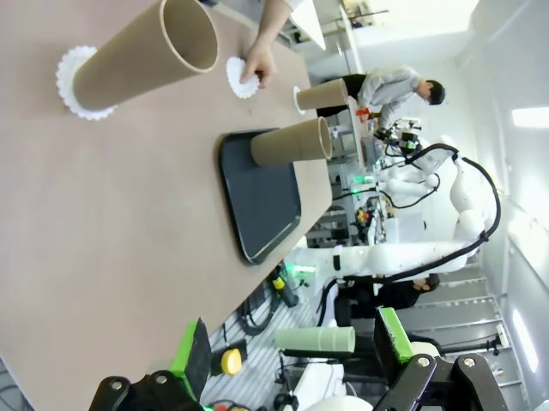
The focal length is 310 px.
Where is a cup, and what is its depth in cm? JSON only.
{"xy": [305, 140], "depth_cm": 59.1}
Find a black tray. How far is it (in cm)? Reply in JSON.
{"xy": [262, 194], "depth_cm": 67.7}
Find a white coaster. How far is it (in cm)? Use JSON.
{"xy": [244, 90], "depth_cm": 65.6}
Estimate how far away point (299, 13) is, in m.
1.228
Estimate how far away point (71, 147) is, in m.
0.284
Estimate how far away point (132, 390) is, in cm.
8.2
